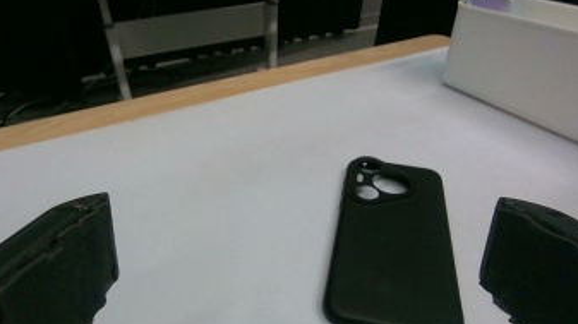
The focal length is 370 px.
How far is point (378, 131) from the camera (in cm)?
38.0
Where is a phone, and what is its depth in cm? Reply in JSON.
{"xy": [391, 290], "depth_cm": 21.8}
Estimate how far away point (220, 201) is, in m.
0.293
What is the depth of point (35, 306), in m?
0.063
